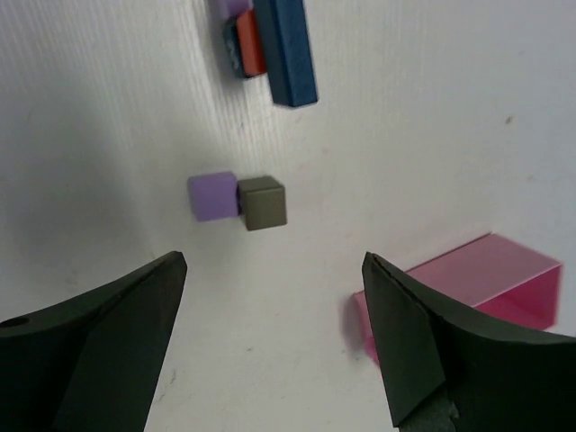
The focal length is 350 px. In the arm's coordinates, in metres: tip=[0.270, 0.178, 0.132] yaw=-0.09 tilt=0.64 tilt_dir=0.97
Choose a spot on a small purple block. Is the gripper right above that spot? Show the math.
Small purple block: pixel (211, 191)
Going straight down, the gripper lands at: (227, 197)
Gap right in the image ≈ -0.011 m
Gap up in the image ≈ 0.005 m
Image right, in the arm's axes = (cos(yaw), sin(yaw)) = (cos(-0.09), sin(-0.09)) = (0.996, -0.090)
Image up, in the arm's axes = (-sin(yaw), cos(yaw)) = (0.090, 0.996)
Move = gap right × image right + gap up × image up = -0.011 × (0.996, -0.090) + 0.005 × (0.090, 0.996) = (-0.011, 0.006) m
Target = tip + move = (0.270, 0.178) + (-0.011, 0.006) = (0.259, 0.184) m
Distance to move = √((-0.011)² + 0.006²) = 0.013 m
Lined up (within 0.02 m)? 0.013 < 0.02, so yes
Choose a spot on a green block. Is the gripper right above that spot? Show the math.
Green block: pixel (263, 193)
Going straight down, the gripper lands at: (227, 197)
Gap right in the image ≈ 0.021 m
Gap up in the image ≈ 0.005 m
Image right, in the arm's axes = (cos(yaw), sin(yaw)) = (cos(-0.09), sin(-0.09)) = (0.996, -0.090)
Image up, in the arm's axes = (-sin(yaw), cos(yaw)) = (0.090, 0.996)
Move = gap right × image right + gap up × image up = 0.021 × (0.996, -0.090) + 0.005 × (0.090, 0.996) = (0.021, 0.003) m
Target = tip + move = (0.270, 0.178) + (0.021, 0.003) = (0.291, 0.181) m
Distance to move = √(0.021² + 0.003²) = 0.021 m
Lined up (within 0.02 m)? 0.021 ≥ 0.02, so no
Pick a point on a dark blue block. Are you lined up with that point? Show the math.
Dark blue block: pixel (281, 18)
Going straight down, the gripper lands at: (227, 197)
Gap right in the image ≈ 0.012 m
Gap up in the image ≈ 0.097 m
Image right, in the arm's axes = (cos(yaw), sin(yaw)) = (cos(-0.09), sin(-0.09)) = (0.996, -0.090)
Image up, in the arm's axes = (-sin(yaw), cos(yaw)) = (0.090, 0.996)
Move = gap right × image right + gap up × image up = 0.012 × (0.996, -0.090) + 0.097 × (0.090, 0.996) = (0.021, 0.096) m
Target = tip + move = (0.270, 0.178) + (0.021, 0.096) = (0.291, 0.274) m
Distance to move = √(0.021² + 0.096²) = 0.098 m
Lined up (within 0.02 m)? 0.098 ≥ 0.02, so no
